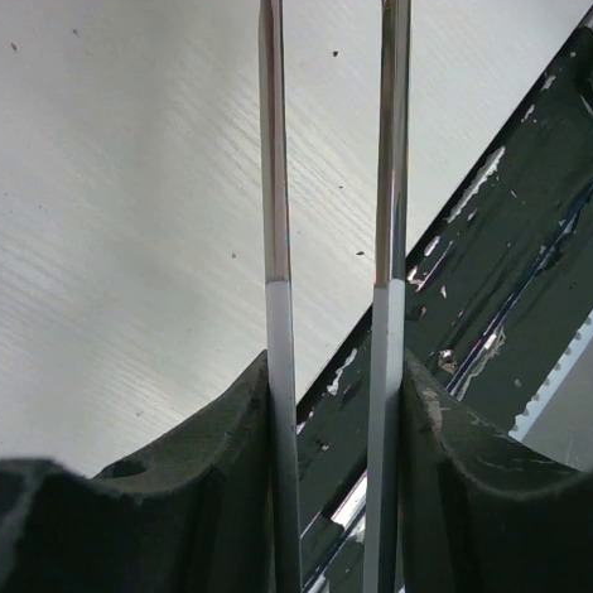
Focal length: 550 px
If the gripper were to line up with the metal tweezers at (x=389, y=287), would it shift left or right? Right.
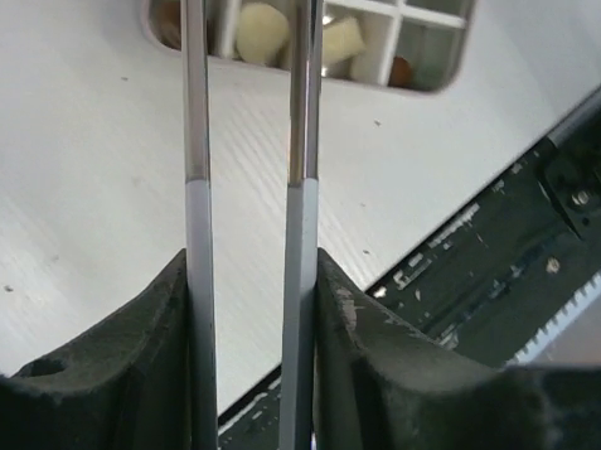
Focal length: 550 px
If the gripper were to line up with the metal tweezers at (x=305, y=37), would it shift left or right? Right.
